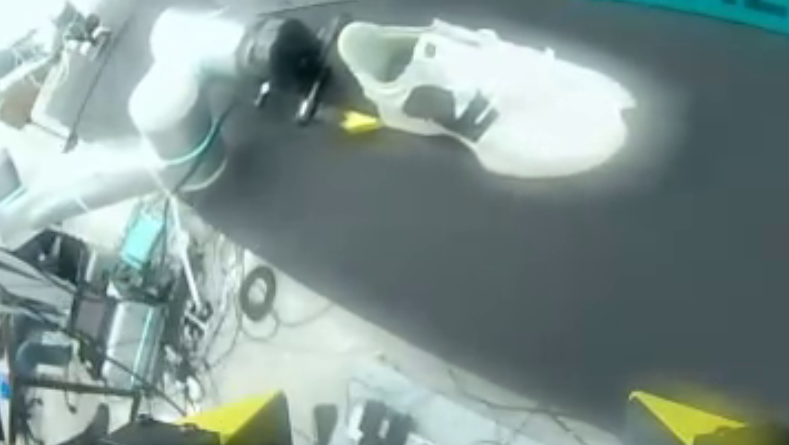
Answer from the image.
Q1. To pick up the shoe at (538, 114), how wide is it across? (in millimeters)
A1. 96 millimeters.

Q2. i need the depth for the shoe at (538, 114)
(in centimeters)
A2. 37 centimeters.

